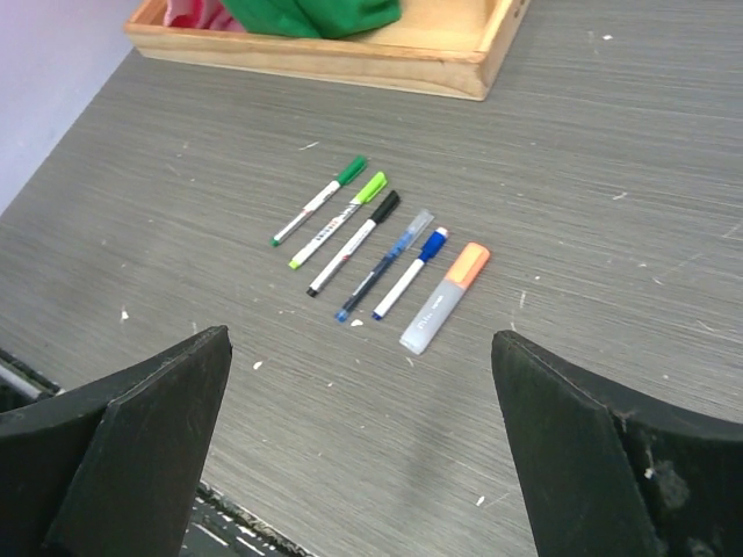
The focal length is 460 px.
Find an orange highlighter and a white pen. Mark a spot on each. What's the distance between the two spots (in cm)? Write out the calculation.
Orange highlighter: pixel (473, 258), depth ≈ 41.5 cm
White pen: pixel (437, 238), depth ≈ 44.0 cm
Difference across the image ≈ 3.5 cm
Depth difference = 44.0 - 41.5 = 2.5 cm
Straight-line distance = √(difference across the image² + depth difference²) = √(3.5² + 2.5²) = 4.3 cm
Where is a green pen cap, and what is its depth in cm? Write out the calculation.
Location: (377, 182)
Edge pixels: (360, 202), (385, 174)
Span in the image = √((385 - 360)² + (202 - 174)²) = 38 px
Actual span ≈ 4.0 cm
Depth = focal length · actual span / span in the image = 460 · 4.0 / 38 = 48.4 cm
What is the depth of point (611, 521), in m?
0.078
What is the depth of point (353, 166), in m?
0.509
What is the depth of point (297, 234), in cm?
50.1
